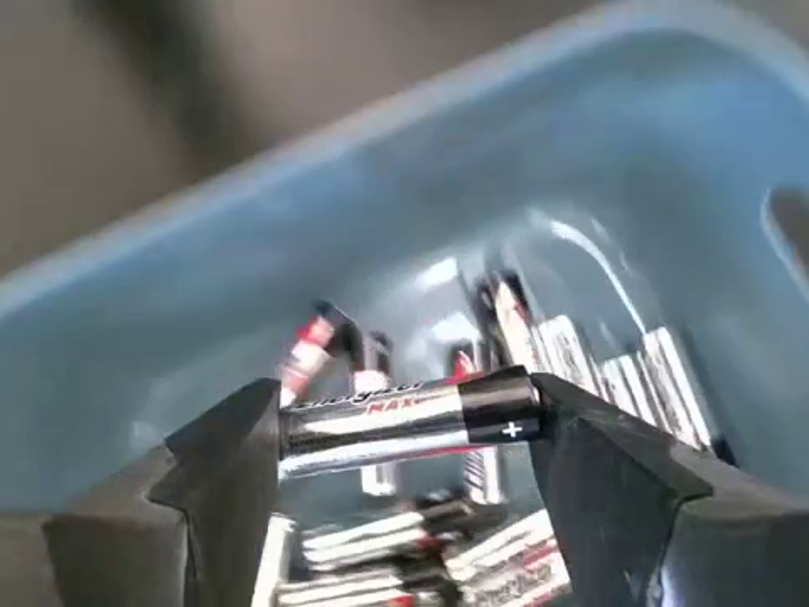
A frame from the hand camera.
What's the z-distance of the battery near 405,420 from the camera in millimetres? No need to be exact.
Answer:
96
